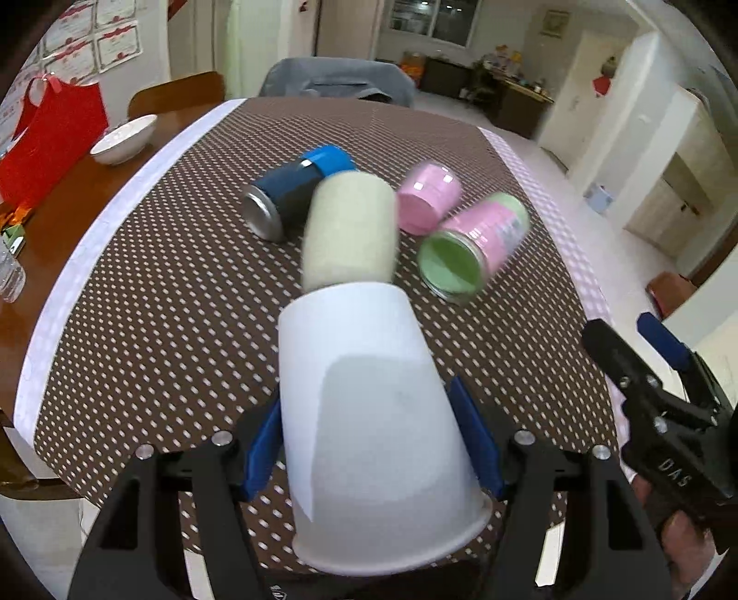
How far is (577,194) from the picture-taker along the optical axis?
225.2 cm

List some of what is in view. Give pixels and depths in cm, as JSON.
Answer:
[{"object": "blue lid", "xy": [330, 159], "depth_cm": 25.3}, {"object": "pink cup", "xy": [429, 196], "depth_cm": 25.9}, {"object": "pink-and-green labelled jar", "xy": [475, 245], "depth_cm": 20.9}, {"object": "cream cup", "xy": [351, 231], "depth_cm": 19.2}, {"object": "table", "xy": [162, 286], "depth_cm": 21.6}, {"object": "white paper cup", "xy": [374, 429], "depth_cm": 7.3}]

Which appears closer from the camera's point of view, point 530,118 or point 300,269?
point 300,269

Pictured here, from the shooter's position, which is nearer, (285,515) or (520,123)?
(285,515)

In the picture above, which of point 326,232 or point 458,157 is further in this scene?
point 458,157

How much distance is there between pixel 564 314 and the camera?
271mm

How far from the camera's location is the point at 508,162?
1.599ft

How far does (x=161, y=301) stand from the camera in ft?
0.684

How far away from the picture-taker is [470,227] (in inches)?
8.58

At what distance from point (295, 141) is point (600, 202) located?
3143 millimetres

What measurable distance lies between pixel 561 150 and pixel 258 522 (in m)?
4.320

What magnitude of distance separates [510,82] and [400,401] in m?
4.090

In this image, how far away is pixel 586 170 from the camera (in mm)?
2087

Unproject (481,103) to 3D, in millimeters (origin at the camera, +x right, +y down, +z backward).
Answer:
(1663, -3076, -3202)

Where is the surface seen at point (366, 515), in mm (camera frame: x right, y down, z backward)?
(-1, 55, -60)

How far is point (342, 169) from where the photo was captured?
25.8 centimetres

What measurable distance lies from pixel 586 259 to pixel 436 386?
42.3 cm

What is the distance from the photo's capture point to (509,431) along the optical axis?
0.236 ft
